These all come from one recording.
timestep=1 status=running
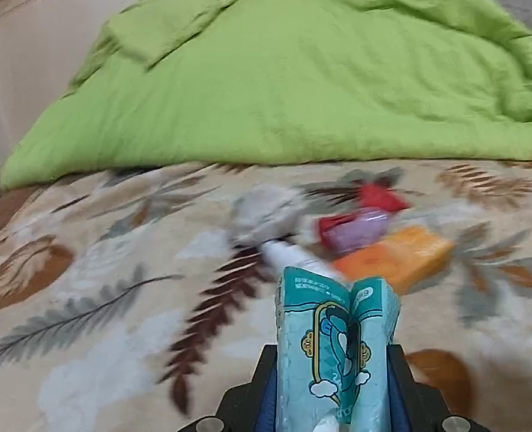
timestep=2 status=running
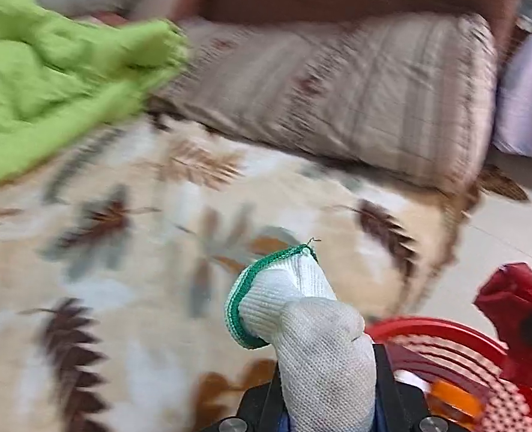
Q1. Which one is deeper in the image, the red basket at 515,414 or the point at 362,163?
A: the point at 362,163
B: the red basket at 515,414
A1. A

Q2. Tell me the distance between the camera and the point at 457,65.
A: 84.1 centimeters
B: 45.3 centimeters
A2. B

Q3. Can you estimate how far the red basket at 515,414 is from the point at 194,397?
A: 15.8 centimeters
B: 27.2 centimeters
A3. B

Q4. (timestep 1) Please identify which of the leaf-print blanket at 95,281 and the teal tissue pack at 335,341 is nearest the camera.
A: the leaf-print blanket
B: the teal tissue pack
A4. B

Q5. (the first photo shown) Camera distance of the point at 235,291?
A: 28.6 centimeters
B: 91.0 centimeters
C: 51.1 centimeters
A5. A

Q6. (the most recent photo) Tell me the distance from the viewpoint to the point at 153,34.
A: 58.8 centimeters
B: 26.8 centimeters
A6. A

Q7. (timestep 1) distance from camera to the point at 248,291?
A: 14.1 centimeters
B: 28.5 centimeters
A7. B

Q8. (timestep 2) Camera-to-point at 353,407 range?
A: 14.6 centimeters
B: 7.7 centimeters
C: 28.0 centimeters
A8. B

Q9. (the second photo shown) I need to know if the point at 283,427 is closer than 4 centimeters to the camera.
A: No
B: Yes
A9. A

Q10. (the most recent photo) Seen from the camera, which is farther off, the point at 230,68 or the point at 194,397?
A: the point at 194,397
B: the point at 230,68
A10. B

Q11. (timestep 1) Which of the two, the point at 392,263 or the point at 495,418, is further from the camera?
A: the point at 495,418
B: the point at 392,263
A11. B

